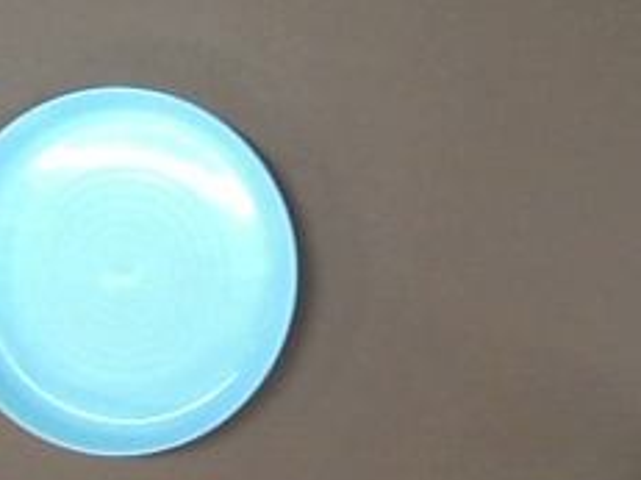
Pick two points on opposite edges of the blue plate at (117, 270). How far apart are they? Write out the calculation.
Actual span ≈ 18.5 cm
Opposite edges: (117, 87), (117, 453)
Apparent span = 453 - 87 = 366 px
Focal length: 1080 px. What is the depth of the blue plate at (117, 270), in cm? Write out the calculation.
Depth = focal length × actual span / apparent span = 1080 × 18.5 / 366 = 54.6 cm
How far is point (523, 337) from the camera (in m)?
0.533
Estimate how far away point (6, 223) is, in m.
0.556
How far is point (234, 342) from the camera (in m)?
0.543
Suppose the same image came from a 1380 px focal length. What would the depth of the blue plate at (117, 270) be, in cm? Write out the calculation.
Depth = focal length × actual span / apparent span = 1380 × 18.5 / 366 = 69.8 cm
